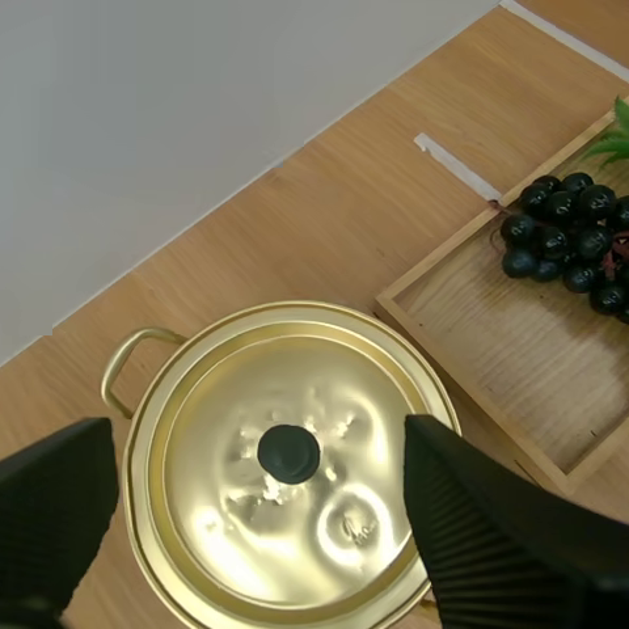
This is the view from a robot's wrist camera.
1. Any idea how wide the lid knob is? Measure in cm. Use a full sentence.
The lid knob measures 3.0 centimetres across.
2. What distance is the lid knob from the camera at? Measure in cm. Use a full sentence.
Seen from the camera, the lid knob lies at a depth of 23.0 centimetres.
